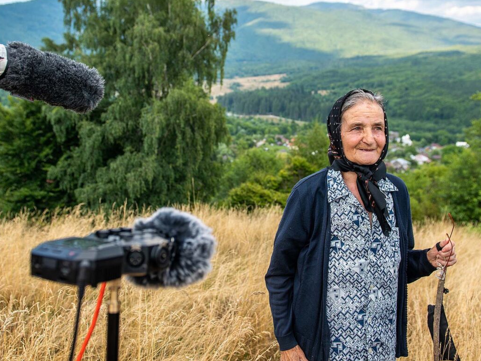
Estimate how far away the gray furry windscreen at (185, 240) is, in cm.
102.6
